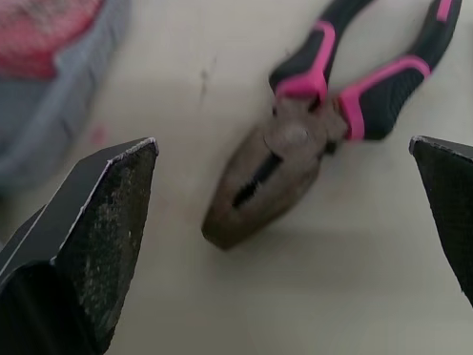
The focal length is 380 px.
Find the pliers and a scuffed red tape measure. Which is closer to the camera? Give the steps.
Pliers: at (271, 171), depth ≈ 12.2 cm
Scuffed red tape measure: at (31, 12), depth ≈ 16.5 cm
Depths: 12.2 < 16.5
Answer: pliers
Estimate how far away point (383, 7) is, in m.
0.180
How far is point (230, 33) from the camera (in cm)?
17.4
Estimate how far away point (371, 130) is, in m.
0.132
